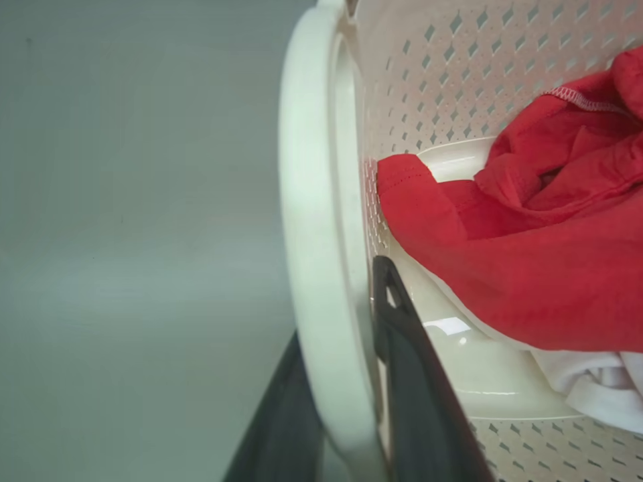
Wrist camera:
(1) What depth would a depth sensor at the camera report for the point at (597, 343)?
1. 263 millimetres 2. 122 millimetres
Solution: 2
(2) What depth would a depth sensor at the camera report for the point at (524, 89)?
1. 66 millimetres 2. 105 millimetres 3. 167 millimetres
Solution: 3
(3) What depth would a depth sensor at the camera report for the point at (122, 364)?
1. 459 millimetres 2. 311 millimetres
Solution: 2
(4) What depth would a depth sensor at the camera report for the point at (548, 222)?
1. 144 millimetres 2. 84 millimetres 3. 49 millimetres
Solution: 1
(5) What depth would a depth sensor at the camera report for the point at (254, 54)?
1. 196 millimetres 2. 362 millimetres
Solution: 2
(6) What depth would a depth sensor at the camera report for the point at (119, 219)?
1. 748 millimetres 2. 355 millimetres 3. 515 millimetres
Solution: 2
(7) What is the distance between the camera and the point at (74, 358)?
1. 77 millimetres 2. 157 millimetres 3. 322 millimetres
Solution: 3
